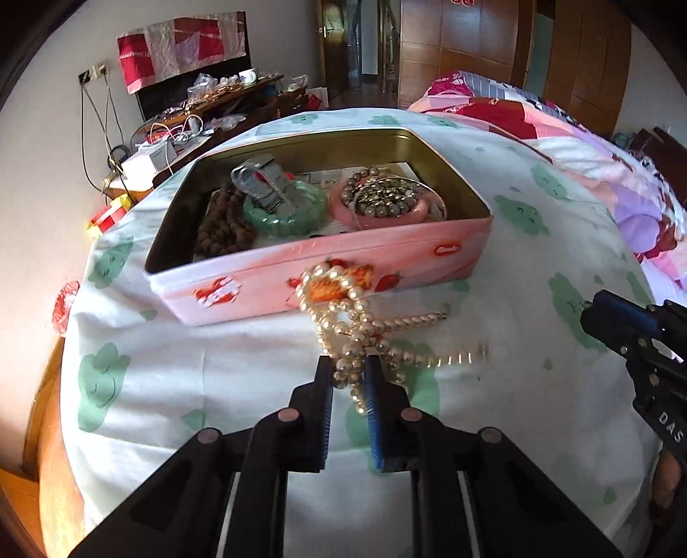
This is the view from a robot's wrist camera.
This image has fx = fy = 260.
Prompt: Let me know the depth of the pink tin box at column 326, row 275. Reply in plain English.
Response: 129 mm, roughly.

